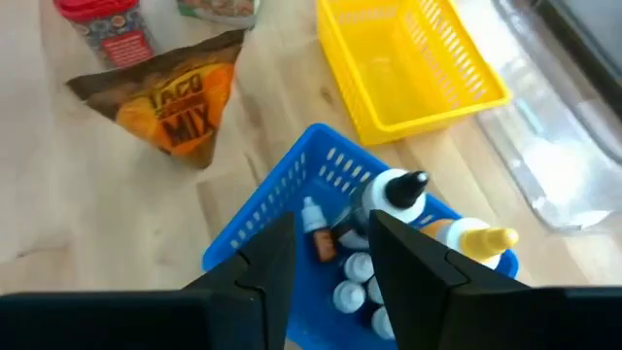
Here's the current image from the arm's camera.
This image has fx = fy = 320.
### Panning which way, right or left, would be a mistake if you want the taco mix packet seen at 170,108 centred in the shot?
right

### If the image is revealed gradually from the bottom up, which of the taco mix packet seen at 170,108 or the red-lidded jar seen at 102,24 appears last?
the red-lidded jar

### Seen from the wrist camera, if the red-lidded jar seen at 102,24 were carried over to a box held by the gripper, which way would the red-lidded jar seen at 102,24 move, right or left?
right

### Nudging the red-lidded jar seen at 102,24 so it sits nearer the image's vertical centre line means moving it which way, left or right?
right

